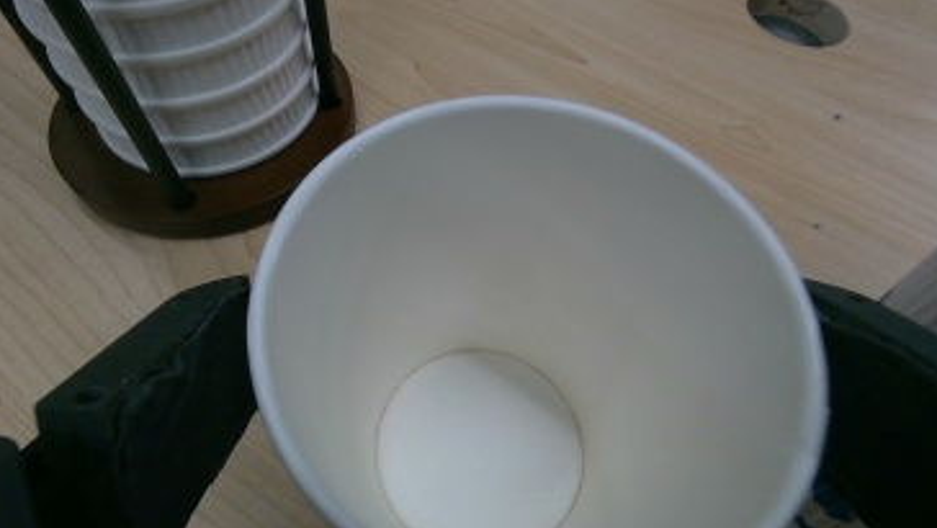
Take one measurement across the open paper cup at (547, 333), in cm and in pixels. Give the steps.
True size ≈ 7.3 cm
Endpoints: (248, 333), (819, 333)
Size in the image = 819 − 248 = 571 px
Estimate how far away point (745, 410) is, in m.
0.077
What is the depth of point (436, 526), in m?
0.117
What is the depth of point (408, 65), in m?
0.239
